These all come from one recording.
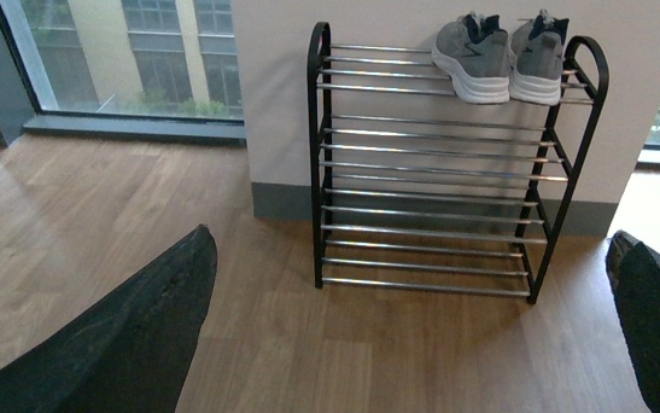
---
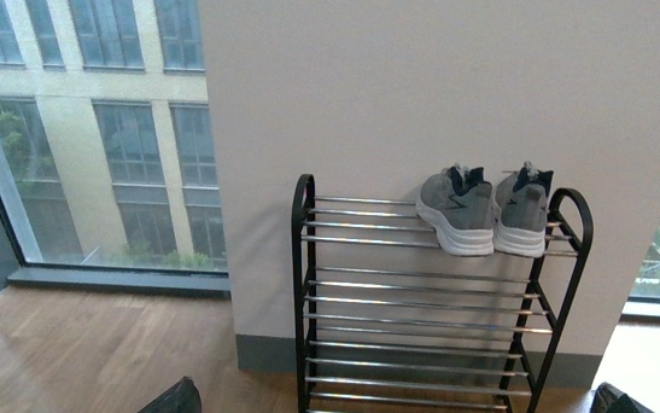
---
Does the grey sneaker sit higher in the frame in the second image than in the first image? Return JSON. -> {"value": "no"}
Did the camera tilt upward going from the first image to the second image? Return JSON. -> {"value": "yes"}
